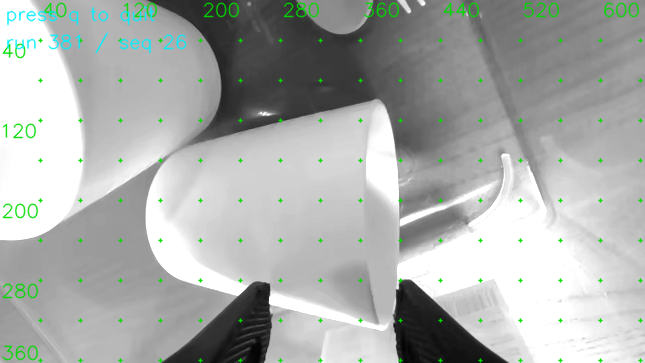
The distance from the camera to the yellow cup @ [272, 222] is 8.9 centimeters.
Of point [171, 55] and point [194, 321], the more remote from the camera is point [194, 321].
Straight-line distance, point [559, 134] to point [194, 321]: 22.0 centimeters.
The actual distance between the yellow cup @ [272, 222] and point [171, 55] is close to 6.0 centimeters.
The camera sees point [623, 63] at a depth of 12.2 centimeters.
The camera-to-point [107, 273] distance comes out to 20.6 centimeters.
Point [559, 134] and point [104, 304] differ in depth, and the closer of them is point [559, 134].
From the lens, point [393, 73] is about 13.8 centimeters away.
